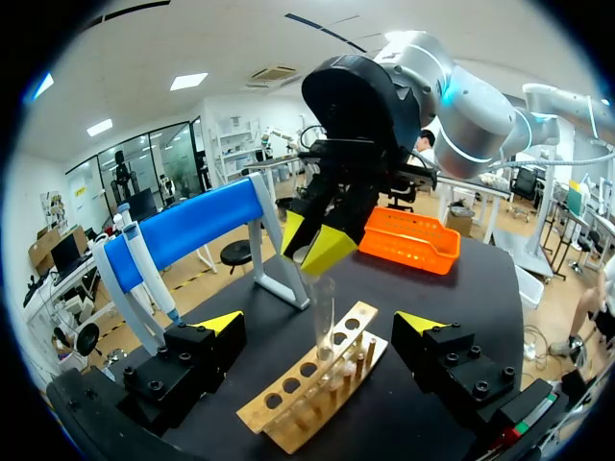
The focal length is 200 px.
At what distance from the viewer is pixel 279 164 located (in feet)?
9.624

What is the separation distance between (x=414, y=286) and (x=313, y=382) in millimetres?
331

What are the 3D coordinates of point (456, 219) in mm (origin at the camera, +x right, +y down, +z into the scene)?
(1454, -212, 1758)

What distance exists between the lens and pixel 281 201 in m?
2.731

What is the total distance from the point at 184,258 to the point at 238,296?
2235 millimetres

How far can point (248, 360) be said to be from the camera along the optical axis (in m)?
0.303

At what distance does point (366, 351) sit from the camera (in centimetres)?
29.2

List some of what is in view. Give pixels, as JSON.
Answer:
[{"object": "test tube", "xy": [325, 312]}]

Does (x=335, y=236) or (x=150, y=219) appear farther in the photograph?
(x=150, y=219)

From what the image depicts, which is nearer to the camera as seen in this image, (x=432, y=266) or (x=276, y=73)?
(x=432, y=266)

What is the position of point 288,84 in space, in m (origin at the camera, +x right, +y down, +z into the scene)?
(-0.639, -3.504, 3.605)

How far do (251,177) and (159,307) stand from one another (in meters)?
0.245

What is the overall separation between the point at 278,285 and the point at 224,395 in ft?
0.899

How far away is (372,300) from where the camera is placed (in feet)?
1.346

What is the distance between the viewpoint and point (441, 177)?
4.615 ft

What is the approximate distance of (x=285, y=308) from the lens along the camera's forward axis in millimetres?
412

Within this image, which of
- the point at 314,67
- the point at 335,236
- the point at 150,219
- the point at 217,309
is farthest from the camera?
the point at 314,67

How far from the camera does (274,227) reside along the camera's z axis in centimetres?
34.9
